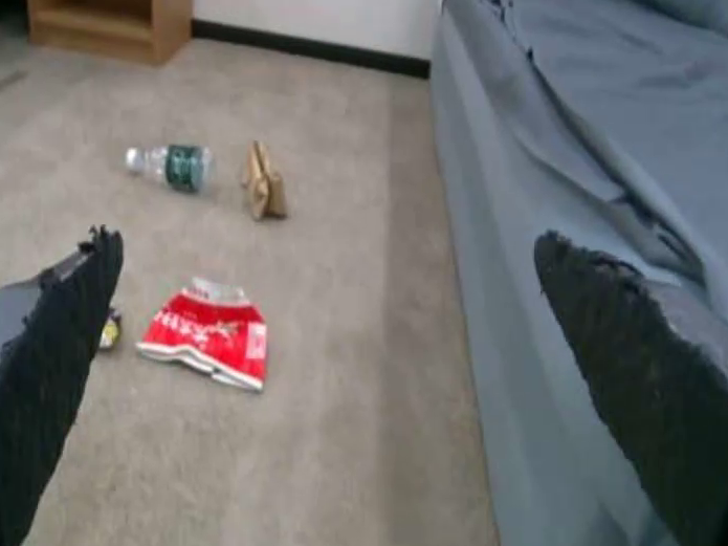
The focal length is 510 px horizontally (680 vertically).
the red-and-white wrapper @ (211, 329) length = 15 cm.
more distant of the red-and-white wrapper @ (211, 329) / the green label @ (182, 158) = The green label.
